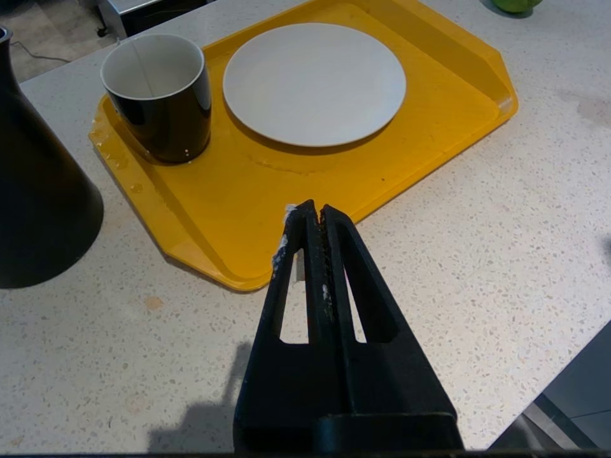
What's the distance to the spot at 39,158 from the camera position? Approximately 28.8 centimeters.
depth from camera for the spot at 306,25 51.6 centimeters from the camera.
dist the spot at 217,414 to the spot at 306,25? Close to 45.0 centimeters.
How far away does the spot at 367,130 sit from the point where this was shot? I'd say 43.5 centimeters.
